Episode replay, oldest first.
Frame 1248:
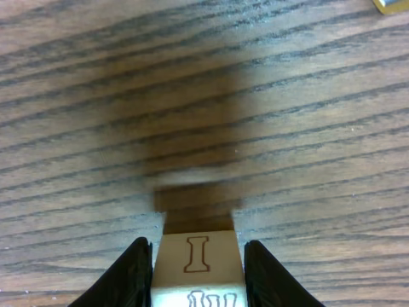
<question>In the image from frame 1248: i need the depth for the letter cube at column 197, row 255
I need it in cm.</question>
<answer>9.8</answer>
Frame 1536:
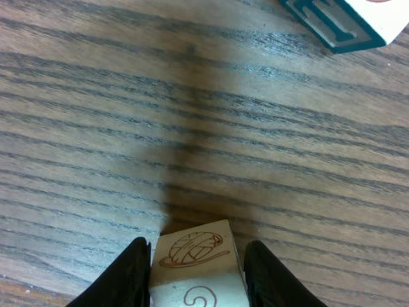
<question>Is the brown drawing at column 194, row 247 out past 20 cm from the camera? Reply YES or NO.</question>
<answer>NO.</answer>
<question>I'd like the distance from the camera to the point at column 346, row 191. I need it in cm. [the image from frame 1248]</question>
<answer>11.0</answer>
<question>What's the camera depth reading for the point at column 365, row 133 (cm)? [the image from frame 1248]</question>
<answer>10.3</answer>
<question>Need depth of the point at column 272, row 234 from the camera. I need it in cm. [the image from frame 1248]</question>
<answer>11.6</answer>
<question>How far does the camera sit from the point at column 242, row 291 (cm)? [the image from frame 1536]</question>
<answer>8.2</answer>
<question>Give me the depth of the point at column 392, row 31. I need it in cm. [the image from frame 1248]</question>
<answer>9.2</answer>
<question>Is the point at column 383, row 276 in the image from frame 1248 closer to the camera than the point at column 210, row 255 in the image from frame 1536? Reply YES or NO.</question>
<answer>NO.</answer>
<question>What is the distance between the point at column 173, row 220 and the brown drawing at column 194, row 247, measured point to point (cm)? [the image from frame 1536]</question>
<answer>2.0</answer>
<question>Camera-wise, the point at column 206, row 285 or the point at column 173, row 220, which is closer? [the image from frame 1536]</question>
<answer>point at column 206, row 285</answer>
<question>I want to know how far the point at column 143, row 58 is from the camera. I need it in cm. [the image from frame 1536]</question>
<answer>9.8</answer>
